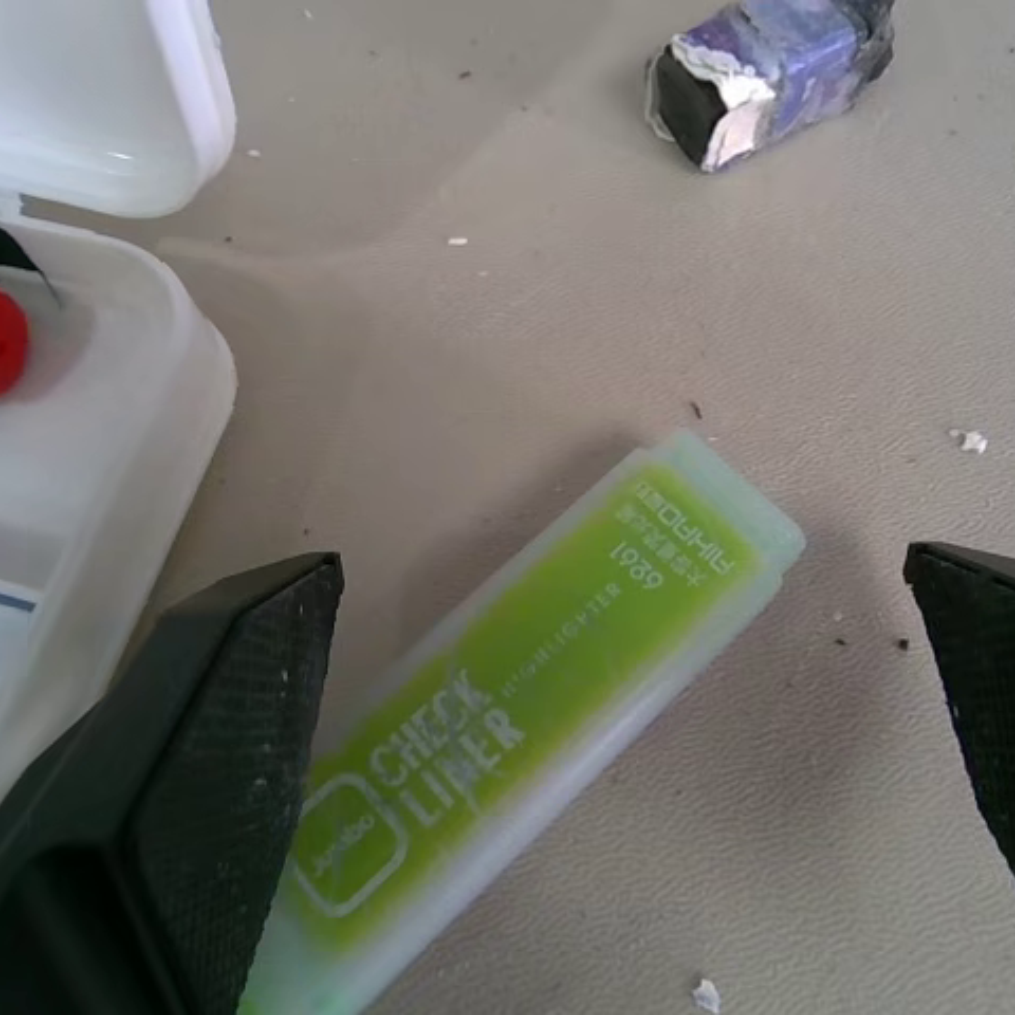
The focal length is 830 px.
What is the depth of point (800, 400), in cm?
12.0
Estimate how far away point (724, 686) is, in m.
0.105
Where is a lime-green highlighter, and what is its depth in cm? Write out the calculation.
Location: (529, 741)
Endpoints: (406, 659), (559, 812)
Size in pixels = sqrt((559 - 406)^2 + (812 - 659)^2) = 216 px
Real size ≈ 2.4 cm
Distance from the camera = focal length * real size / size in pixels = 830 * 2.4 / 216 = 9.2 cm
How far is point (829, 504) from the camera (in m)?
0.114
